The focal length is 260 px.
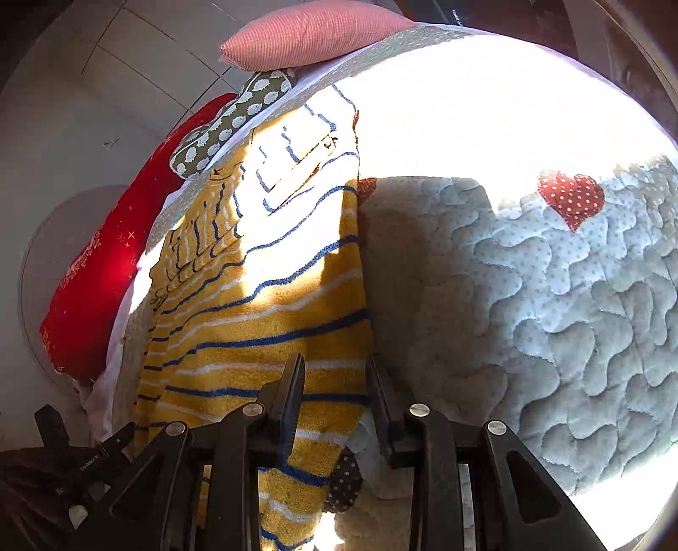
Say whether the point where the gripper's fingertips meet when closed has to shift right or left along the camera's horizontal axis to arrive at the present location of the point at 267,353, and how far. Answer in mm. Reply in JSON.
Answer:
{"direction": "left", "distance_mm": 43}

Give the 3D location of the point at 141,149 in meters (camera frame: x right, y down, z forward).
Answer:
(-1.648, -1.214, 1.519)

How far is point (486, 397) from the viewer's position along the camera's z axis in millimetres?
87

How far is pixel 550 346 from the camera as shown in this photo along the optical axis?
78 millimetres

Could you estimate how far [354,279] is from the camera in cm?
14.0

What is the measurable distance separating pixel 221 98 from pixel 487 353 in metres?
1.531

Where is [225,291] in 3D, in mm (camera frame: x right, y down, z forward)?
(-98, 0, 221)

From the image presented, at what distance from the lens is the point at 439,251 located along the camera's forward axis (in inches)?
5.03

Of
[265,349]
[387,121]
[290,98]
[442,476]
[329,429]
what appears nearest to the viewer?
[442,476]

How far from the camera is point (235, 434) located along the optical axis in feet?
0.214

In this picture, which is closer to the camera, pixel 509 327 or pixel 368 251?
pixel 509 327

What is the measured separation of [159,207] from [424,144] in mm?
837

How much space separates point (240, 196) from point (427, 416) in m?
0.262

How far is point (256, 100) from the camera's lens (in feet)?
1.615

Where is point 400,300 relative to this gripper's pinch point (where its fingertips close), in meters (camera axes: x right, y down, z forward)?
(0.032, -0.032, 0.001)

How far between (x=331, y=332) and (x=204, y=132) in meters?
0.695

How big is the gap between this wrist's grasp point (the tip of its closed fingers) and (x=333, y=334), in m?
0.016

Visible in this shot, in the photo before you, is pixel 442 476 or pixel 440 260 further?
pixel 440 260

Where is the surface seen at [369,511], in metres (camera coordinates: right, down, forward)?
(0.016, 0.100, 0.087)

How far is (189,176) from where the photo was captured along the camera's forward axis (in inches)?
23.10

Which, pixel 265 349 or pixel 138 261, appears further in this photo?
pixel 138 261

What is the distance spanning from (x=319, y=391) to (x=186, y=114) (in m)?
2.467

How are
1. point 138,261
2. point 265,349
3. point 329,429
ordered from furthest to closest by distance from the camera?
point 138,261, point 265,349, point 329,429

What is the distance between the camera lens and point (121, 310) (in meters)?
0.610

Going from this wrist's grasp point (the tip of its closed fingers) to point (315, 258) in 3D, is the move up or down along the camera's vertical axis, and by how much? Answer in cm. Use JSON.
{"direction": "up", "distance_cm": 5.7}

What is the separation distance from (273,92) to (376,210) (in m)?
0.571

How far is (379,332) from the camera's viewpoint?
5.13 inches
